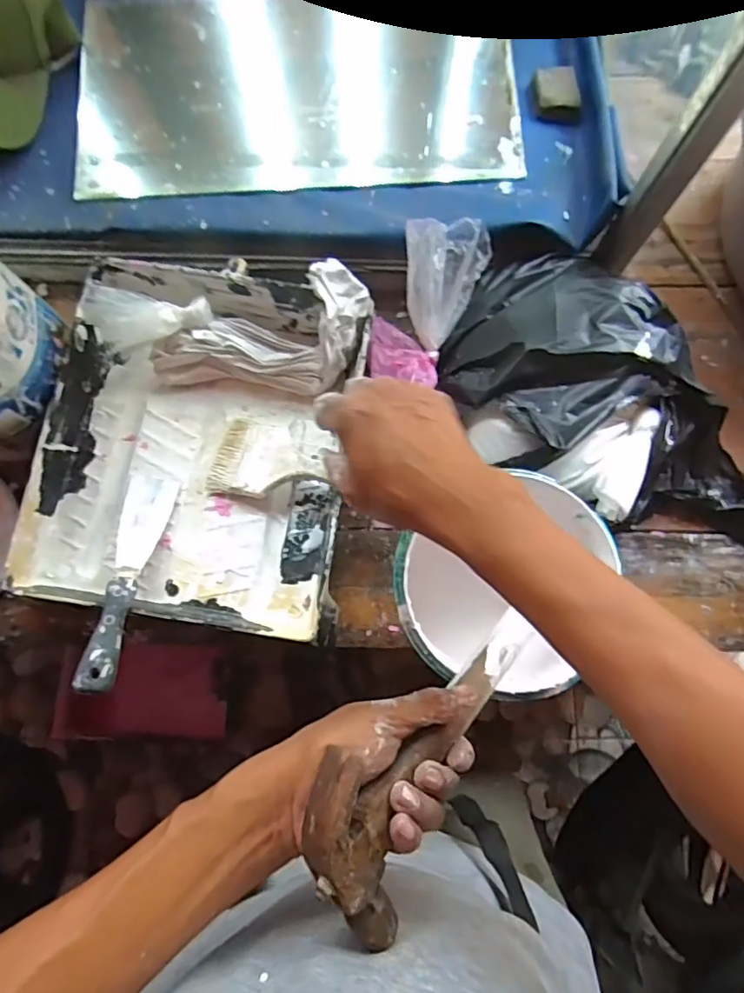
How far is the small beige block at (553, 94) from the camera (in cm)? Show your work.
Edge pixels: (557, 66), (557, 122)
Physical size parallel to the image plane ~ 6.4 cm
Apparent size = 122 - 66 = 56 px
Focal length ~ 560 px
Depth = focal length * physical size / apparent size = 560 * 6.4 / 56 = 64.0 cm
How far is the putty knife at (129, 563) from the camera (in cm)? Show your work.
Edge pixels: (157, 477), (85, 693)
Physical size parallel to the image plane ~ 20.9 cm
Apparent size = sqrt((157 - 85)**2 + (693 - 477)**2) = 228 px
Depth = focal length * physical size / apparent size = 560 * 20.9 / 228 = 51.3 cm
